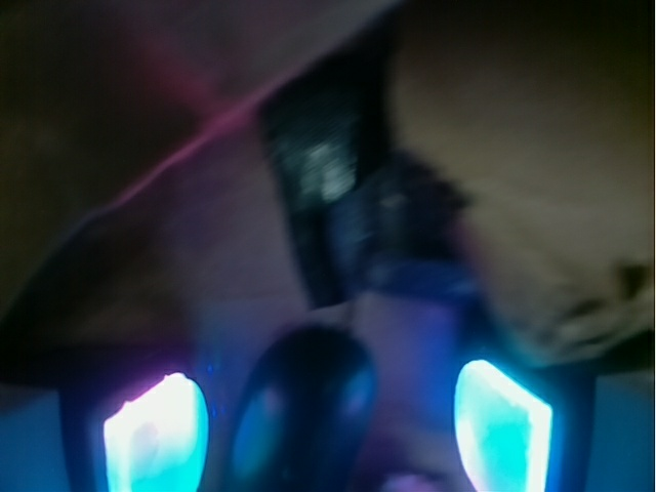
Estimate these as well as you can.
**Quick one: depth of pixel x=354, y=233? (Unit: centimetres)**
6.7

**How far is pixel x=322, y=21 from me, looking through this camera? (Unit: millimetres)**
64

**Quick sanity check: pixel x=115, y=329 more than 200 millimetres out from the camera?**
No

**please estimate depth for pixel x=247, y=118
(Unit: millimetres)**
69

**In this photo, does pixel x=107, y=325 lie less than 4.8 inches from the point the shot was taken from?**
Yes

